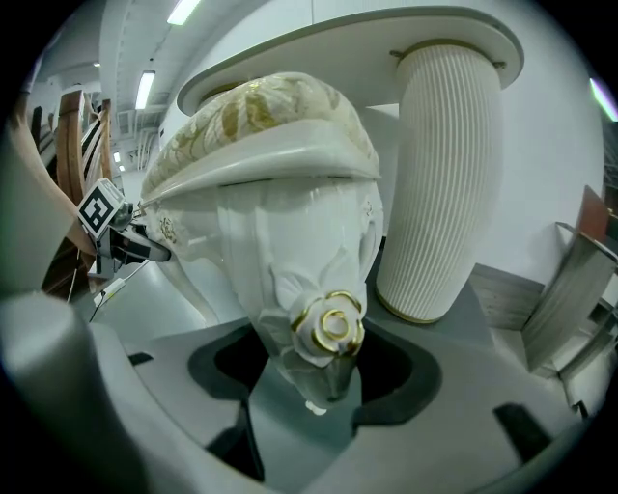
| farther from viewpoint the spot at pixel column 413, row 311 vs the spot at pixel column 363, row 118 | the spot at pixel column 363, row 118 |
| the spot at pixel column 384, row 291 vs the spot at pixel column 431, row 296 nearer | the spot at pixel column 431, row 296 |
| viewer distance to the spot at pixel column 419, row 254 | 339 millimetres |
| the spot at pixel column 431, row 296 / the spot at pixel column 427, row 240 distance | 184 millimetres |
